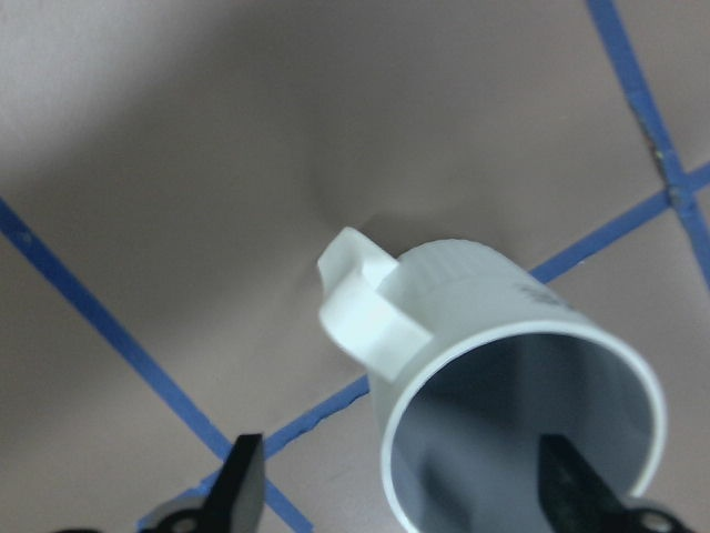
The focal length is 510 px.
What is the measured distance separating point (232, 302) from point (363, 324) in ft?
0.319

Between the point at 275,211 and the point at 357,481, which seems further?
the point at 357,481

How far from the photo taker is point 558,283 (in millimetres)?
257

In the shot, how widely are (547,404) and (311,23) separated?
0.594 ft

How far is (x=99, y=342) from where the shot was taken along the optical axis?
9.45 inches

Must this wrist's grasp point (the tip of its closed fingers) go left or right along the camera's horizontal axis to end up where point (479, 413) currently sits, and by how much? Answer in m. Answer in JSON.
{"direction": "right", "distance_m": 0.041}

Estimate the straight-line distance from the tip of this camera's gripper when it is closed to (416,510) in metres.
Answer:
0.031

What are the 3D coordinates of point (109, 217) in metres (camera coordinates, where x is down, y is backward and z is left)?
(-0.022, -0.223, 0.108)

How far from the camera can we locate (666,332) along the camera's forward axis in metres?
0.274

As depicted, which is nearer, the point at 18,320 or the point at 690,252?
the point at 18,320

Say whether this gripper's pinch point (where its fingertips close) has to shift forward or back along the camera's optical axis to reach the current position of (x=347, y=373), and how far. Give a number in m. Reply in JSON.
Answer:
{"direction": "forward", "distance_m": 0.101}

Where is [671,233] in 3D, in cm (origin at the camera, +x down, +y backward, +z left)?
(-1.7, -25.6, -15.6)

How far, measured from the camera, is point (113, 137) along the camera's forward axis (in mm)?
213

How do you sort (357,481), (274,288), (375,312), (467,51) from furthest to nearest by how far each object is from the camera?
(357,481)
(274,288)
(467,51)
(375,312)

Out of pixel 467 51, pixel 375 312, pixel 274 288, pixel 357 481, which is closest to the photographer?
pixel 375 312

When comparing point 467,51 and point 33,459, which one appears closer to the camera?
point 467,51

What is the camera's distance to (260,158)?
0.729 ft

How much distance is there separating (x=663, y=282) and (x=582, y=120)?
0.098 m

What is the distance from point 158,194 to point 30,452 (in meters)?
0.148

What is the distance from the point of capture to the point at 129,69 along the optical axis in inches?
8.10

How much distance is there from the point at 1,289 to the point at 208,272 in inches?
3.54

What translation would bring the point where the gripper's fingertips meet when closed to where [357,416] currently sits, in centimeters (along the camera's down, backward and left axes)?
(2.0, -11.0, 1.3)

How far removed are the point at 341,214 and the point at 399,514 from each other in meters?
0.126

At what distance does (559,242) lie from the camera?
250mm

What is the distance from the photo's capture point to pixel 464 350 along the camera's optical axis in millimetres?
156

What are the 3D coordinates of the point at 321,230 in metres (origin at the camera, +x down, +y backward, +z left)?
(-0.017, -0.235, 0.017)

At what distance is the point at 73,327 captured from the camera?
0.776 feet
